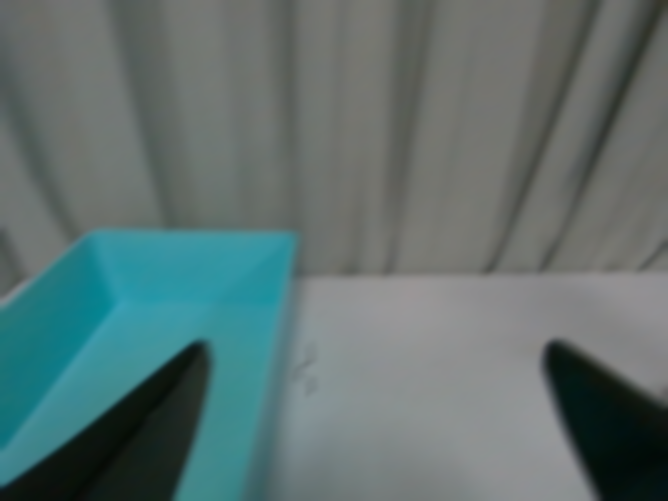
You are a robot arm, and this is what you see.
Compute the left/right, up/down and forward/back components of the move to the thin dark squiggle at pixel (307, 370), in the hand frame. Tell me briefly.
Estimate: 1.4 inches left, 9.7 inches down and 9.3 inches forward.

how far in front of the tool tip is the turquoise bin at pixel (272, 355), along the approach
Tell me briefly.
Roughly 6.3 inches.

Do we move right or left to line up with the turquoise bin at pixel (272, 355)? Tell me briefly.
Left, no doubt.

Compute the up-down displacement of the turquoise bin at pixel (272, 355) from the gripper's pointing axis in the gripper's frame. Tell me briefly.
About 6.1 inches down.

